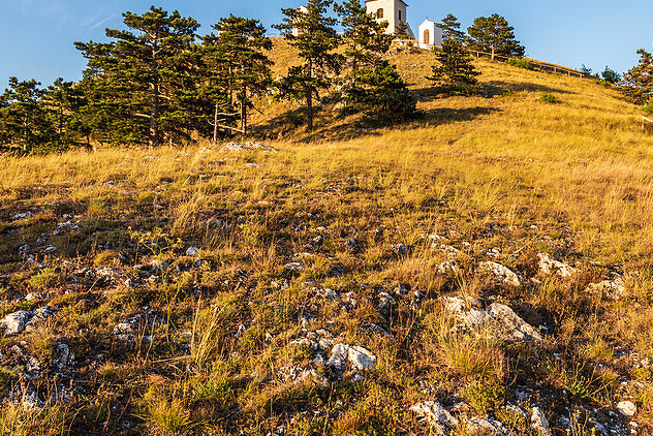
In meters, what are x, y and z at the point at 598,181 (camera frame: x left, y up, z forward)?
(-8.23, 1.14, 12.10)

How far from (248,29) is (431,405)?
30.3 meters

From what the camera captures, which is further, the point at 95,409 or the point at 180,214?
the point at 180,214

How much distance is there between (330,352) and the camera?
451cm

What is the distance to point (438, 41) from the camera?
2763 inches

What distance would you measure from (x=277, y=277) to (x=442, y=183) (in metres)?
6.75

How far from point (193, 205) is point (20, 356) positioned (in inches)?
164

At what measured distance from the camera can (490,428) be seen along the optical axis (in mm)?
3584

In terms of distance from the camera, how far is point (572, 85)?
5111 centimetres

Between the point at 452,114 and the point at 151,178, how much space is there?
2942 centimetres

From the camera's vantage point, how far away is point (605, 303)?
5.57m

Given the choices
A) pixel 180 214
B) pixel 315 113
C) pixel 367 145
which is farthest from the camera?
pixel 315 113

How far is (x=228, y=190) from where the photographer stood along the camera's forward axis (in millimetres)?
9582

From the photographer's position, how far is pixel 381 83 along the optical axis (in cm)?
3249

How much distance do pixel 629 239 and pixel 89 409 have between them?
334 inches

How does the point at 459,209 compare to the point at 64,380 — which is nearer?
the point at 64,380

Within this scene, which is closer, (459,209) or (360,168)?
(459,209)

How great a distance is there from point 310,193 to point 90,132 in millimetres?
31721

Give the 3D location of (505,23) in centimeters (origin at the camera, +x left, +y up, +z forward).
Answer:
(-2730, 2968, 5971)

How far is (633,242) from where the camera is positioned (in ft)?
24.4

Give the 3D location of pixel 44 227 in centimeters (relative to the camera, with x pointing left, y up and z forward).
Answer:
(437, -9, 720)

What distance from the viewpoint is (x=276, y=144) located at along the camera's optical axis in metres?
19.1

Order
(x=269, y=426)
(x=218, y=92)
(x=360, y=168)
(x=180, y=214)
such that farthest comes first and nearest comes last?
(x=218, y=92) → (x=360, y=168) → (x=180, y=214) → (x=269, y=426)
